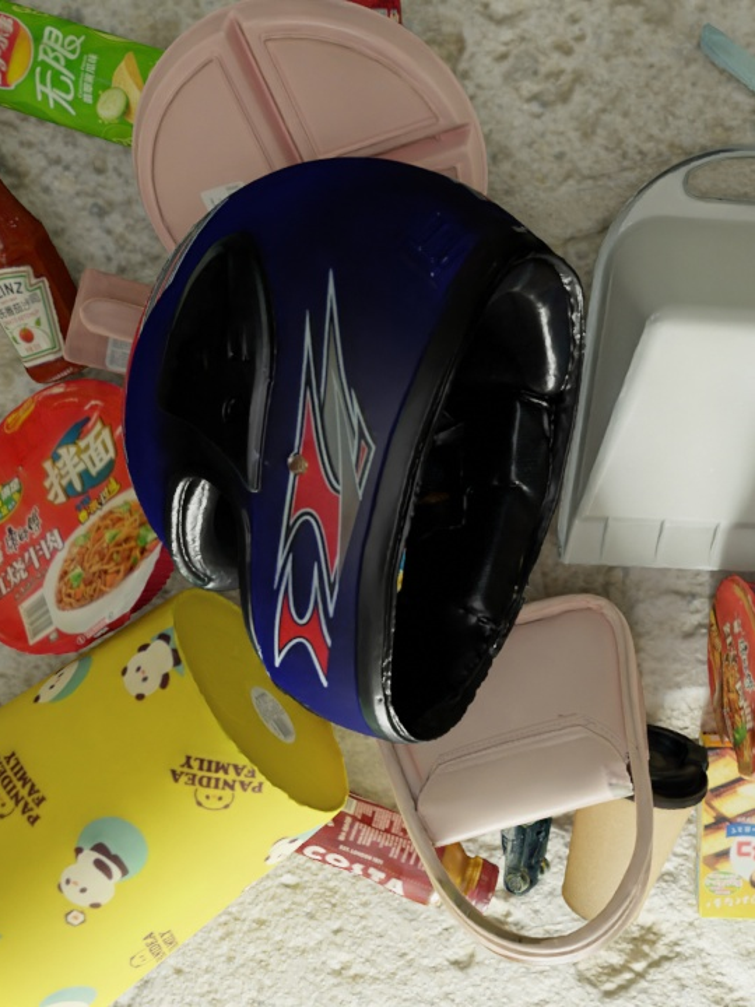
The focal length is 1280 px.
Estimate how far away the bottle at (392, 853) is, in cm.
96.5
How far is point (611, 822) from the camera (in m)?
0.89
